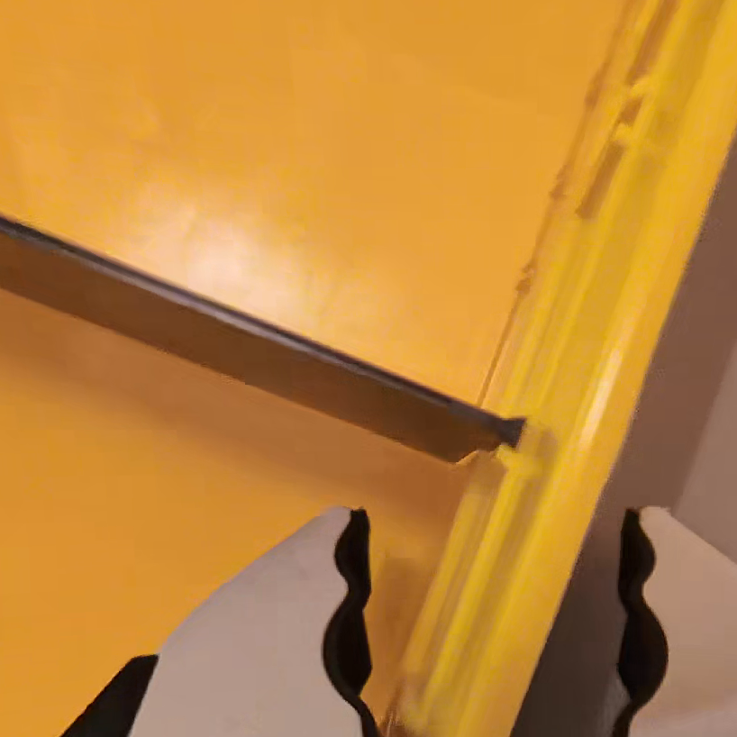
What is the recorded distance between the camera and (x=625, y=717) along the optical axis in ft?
0.235

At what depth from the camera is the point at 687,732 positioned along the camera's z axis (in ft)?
0.224

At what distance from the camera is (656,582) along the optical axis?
96 millimetres

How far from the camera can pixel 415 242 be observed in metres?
0.184

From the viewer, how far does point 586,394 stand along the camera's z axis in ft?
0.271

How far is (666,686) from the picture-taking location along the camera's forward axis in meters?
0.076
